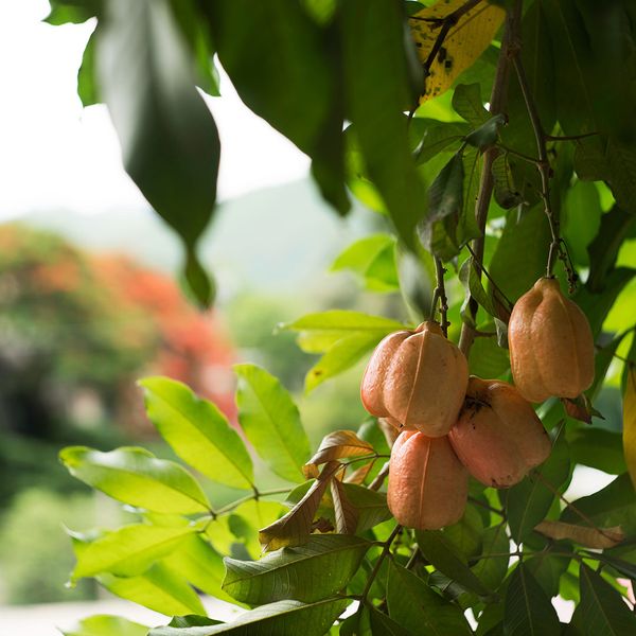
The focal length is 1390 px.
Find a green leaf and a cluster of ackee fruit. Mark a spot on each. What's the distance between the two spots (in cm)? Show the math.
Green leaf: at (271, 620), depth ≈ 94.6 cm
Cluster of ackee fruit: at (473, 405), depth ≈ 94.4 cm
Difference in the image plane ≈ 20.1 cm
Depth difference = 94.6 − 94.4 = 0.2 cm
Total distance = √(difference in the image plane² + depth difference²) = √(20.1² + 0.2²) = 20.1 cm
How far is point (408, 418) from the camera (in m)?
0.91
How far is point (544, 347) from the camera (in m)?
0.91
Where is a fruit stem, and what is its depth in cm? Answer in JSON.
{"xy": [542, 166], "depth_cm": 92.6}
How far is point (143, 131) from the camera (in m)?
0.58
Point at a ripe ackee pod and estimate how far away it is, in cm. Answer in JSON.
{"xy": [549, 345], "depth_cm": 90.4}
